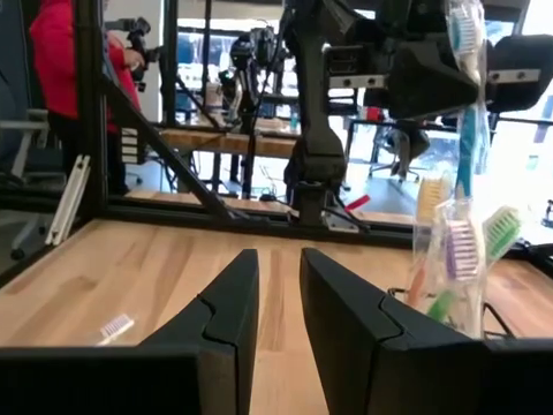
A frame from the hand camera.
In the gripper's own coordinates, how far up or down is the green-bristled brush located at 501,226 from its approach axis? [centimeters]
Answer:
Down: 2.2 centimeters.
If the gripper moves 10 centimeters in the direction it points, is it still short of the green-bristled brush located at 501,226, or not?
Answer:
No.
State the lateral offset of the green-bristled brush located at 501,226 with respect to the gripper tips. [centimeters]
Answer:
Right: 11.8 centimeters.
